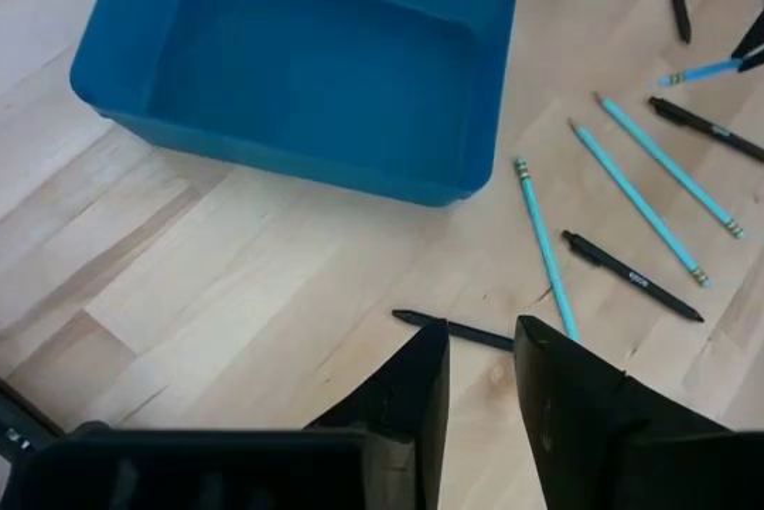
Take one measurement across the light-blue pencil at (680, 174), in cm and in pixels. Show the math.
Physical size ≈ 18.6 cm
Edge pixels: (597, 93), (743, 236)
Size in pixels = √((743 - 597)² + (236 - 93)²) = 204 px
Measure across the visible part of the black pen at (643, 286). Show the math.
Physical size ≈ 14.4 cm
Edge pixels: (561, 234), (700, 322)
Size in pixels = √((700 - 561)² + (322 - 234)²) = 165 px
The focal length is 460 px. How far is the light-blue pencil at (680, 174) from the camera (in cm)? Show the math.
Distance = focal length × physical size / size in pixels = 460 × 18.6 / 204 = 41.9 cm
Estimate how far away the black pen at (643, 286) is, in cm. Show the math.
Distance = focal length × physical size / size in pixels = 460 × 14.4 / 165 = 40.1 cm
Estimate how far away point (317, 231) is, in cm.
33.9
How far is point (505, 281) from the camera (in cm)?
36.3
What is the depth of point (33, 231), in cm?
30.0
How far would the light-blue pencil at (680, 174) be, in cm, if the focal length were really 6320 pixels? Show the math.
Distance = focal length × physical size / size in pixels = 6320 × 18.6 / 204 = 576.2 cm
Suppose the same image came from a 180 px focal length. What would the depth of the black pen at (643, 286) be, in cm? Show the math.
Distance = focal length × physical size / size in pixels = 180 × 14.4 / 165 = 15.7 cm
